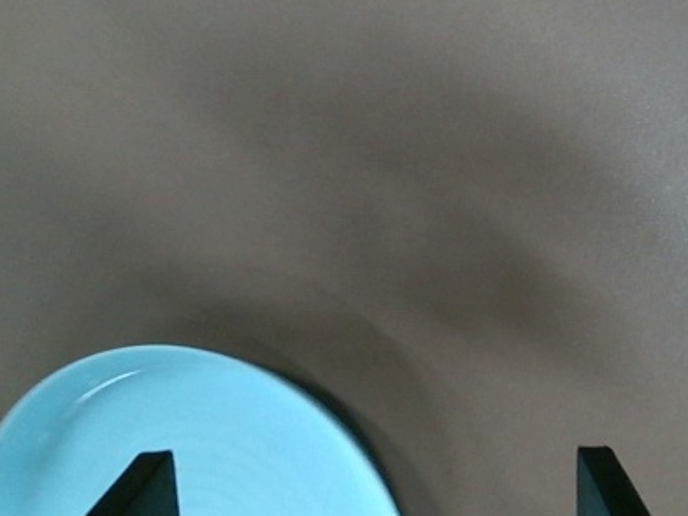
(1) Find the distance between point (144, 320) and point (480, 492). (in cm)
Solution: 14.2 centimetres
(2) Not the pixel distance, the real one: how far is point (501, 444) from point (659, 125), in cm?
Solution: 12.2 centimetres
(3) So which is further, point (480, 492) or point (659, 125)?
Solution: Point (480, 492)
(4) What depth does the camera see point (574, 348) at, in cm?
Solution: 22.6 centimetres
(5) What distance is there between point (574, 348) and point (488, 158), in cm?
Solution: 7.1 centimetres
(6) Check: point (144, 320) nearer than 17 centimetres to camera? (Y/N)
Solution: N
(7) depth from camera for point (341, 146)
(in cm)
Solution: 24.0 centimetres
